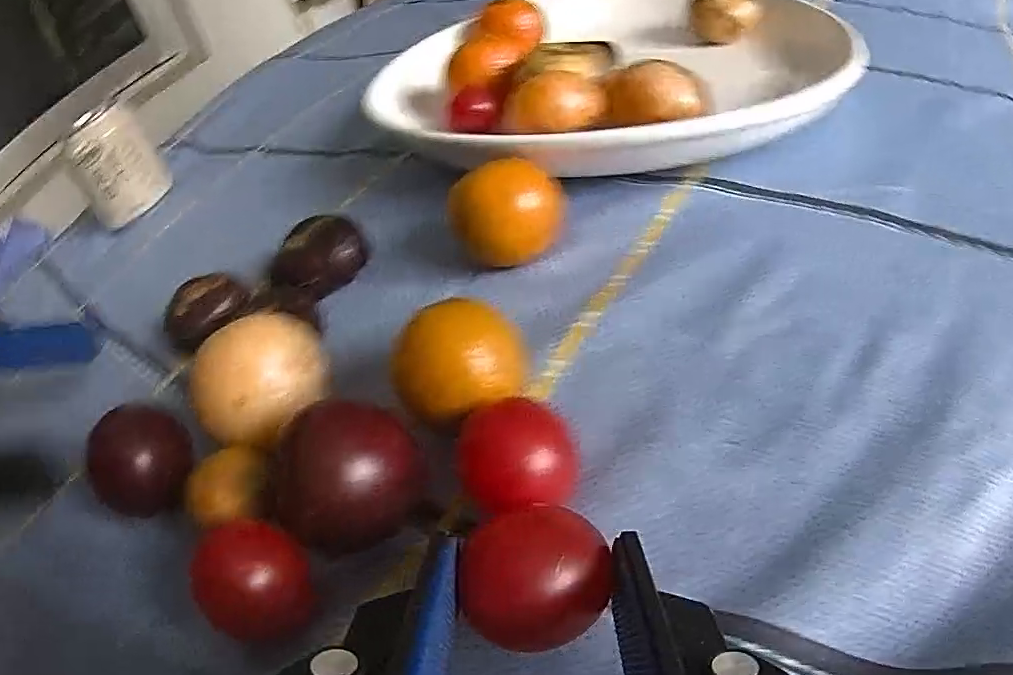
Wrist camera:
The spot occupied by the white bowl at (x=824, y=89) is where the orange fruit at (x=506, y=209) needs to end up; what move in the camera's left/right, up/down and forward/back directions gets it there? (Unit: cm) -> 12.1 right; 5.7 up; 0.2 forward
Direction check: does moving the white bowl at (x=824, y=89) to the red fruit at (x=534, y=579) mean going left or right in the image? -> left
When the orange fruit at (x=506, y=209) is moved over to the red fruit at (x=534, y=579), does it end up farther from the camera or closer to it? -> closer
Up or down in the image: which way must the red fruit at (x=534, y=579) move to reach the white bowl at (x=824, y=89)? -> up
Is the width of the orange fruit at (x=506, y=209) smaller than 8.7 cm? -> Yes
